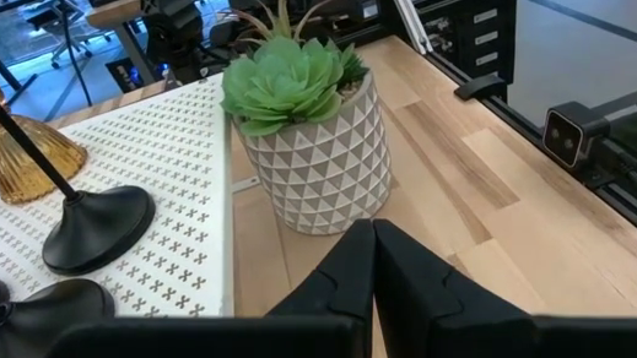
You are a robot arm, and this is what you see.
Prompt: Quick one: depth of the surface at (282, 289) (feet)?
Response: It's 1.2 feet away.

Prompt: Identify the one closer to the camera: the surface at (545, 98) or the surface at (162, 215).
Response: The nearer one is the surface at (162, 215).

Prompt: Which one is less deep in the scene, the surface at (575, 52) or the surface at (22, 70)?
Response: The surface at (575, 52) sits closer.

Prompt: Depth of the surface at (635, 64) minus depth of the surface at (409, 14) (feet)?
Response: That's about 4.0 feet.

